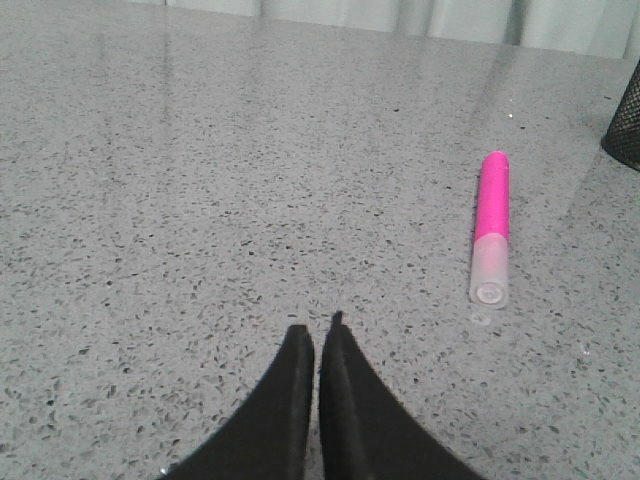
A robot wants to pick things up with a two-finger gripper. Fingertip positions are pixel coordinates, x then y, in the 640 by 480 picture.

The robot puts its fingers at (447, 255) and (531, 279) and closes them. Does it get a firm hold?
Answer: No

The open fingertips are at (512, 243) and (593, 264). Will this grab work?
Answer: No

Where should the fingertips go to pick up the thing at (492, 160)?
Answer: [[455, 205], [526, 223]]

